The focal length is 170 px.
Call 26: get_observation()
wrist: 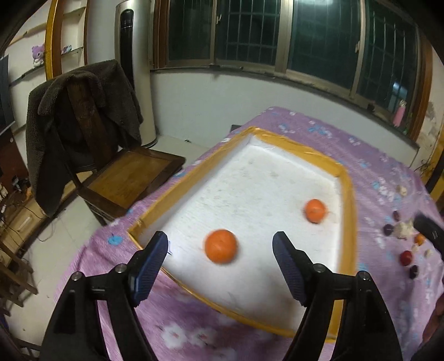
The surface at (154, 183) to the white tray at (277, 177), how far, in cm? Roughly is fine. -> 52
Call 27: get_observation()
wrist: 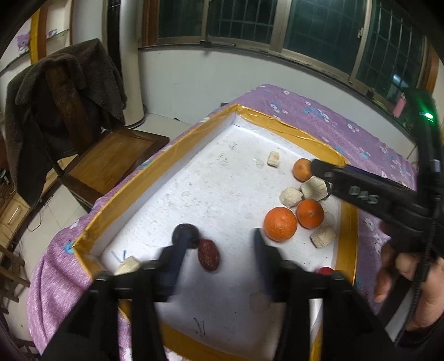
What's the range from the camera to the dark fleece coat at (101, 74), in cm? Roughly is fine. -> 50
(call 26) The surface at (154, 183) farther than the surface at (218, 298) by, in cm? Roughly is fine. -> 52
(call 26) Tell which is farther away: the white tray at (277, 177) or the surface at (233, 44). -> surface at (233, 44)
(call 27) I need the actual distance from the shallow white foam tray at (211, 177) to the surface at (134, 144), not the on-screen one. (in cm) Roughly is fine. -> 61
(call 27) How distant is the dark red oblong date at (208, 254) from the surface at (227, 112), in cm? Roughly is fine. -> 21
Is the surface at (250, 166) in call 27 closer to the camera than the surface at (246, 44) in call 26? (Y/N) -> Y
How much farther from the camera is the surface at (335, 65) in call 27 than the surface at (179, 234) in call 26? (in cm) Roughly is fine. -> 61
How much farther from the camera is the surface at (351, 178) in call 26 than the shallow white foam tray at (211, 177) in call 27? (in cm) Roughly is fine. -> 11
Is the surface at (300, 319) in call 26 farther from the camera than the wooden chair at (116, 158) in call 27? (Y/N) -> N
